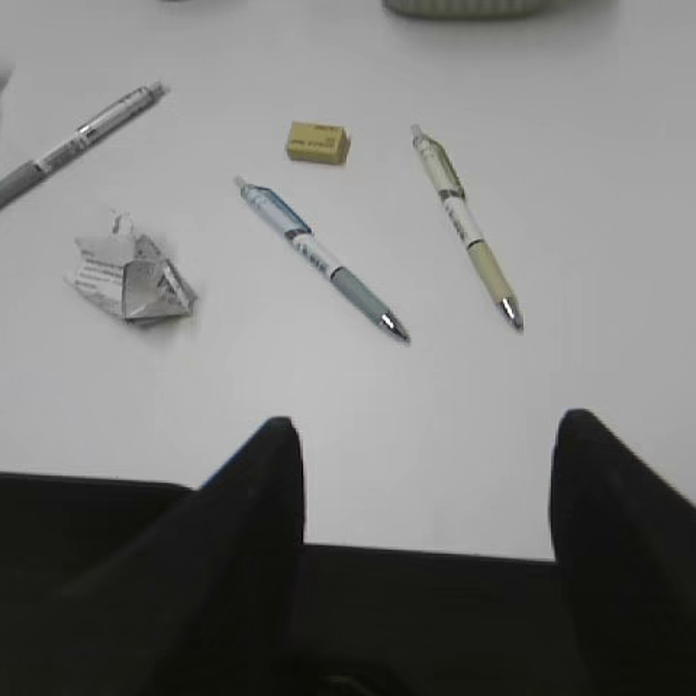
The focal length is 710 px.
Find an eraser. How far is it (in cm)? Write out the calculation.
Position in the image: (312, 141)
Edges: (287, 139), (349, 147)
Size in pixels = √((349 - 287)² + (147 - 139)²) = 63 px
Actual size ≈ 3.6 cm
Depth = focal length × actual size / size in pixels = 710 × 3.6 / 63 = 40.6 cm
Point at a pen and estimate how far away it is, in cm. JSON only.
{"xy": [261, 199], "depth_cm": 40.7}
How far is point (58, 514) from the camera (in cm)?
35.3
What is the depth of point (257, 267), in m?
0.396
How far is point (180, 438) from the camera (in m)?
0.357
